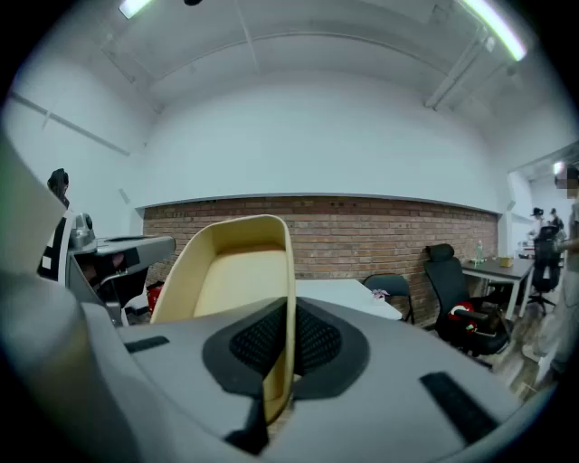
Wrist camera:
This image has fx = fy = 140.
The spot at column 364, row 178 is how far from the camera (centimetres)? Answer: It's roughly 92.8cm from the lens.
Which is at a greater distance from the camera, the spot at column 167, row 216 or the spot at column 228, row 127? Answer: It would be the spot at column 167, row 216.
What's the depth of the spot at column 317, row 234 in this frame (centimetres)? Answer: Depth: 107.6cm.
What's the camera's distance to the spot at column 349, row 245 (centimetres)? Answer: Maybe 104.5cm.
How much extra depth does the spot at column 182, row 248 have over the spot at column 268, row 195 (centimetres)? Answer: 18.0cm.
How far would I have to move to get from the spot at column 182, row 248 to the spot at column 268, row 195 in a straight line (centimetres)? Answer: 107.4cm
